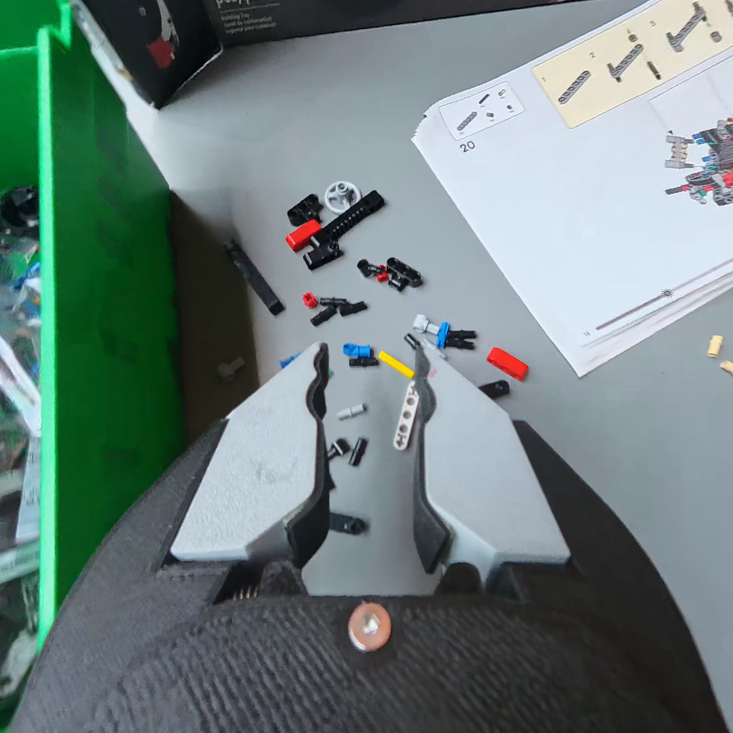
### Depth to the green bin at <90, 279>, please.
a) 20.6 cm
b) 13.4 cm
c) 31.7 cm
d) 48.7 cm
b)

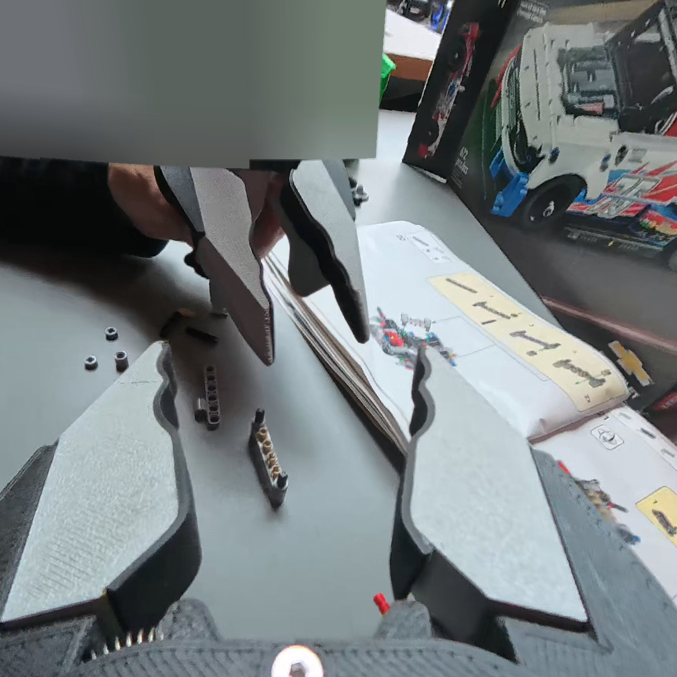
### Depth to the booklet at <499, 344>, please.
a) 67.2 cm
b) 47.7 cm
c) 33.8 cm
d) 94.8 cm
c)

